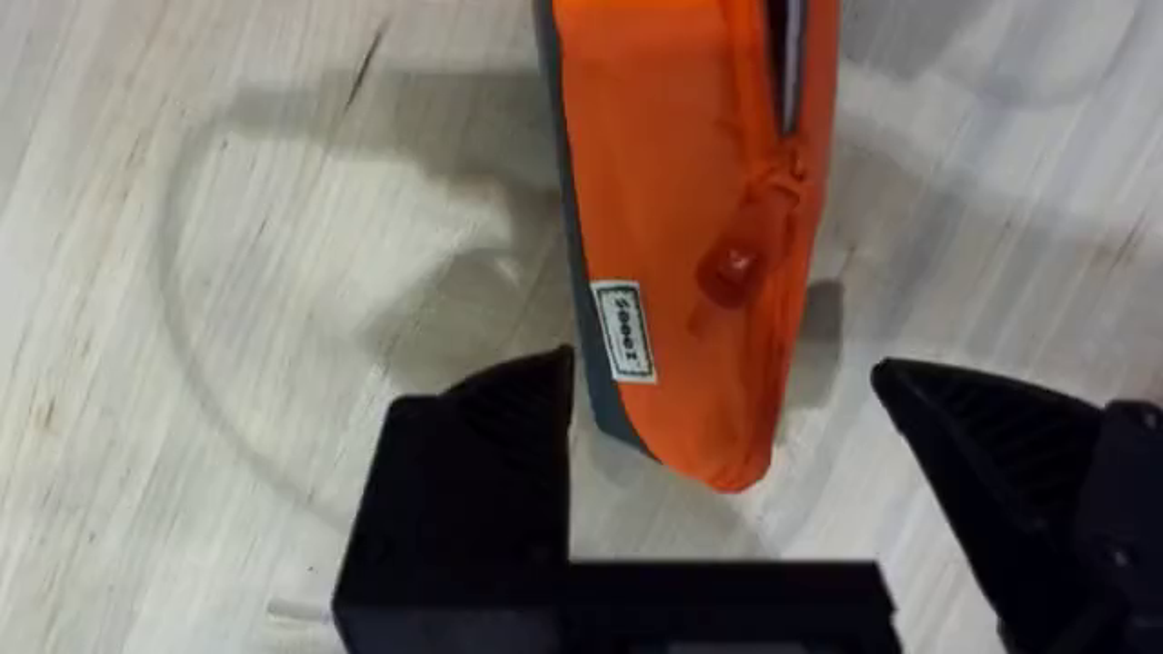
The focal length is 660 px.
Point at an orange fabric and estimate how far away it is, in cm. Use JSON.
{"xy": [700, 189], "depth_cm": 19.5}
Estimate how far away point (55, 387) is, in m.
0.25
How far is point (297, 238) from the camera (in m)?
0.26
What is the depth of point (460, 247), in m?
0.27
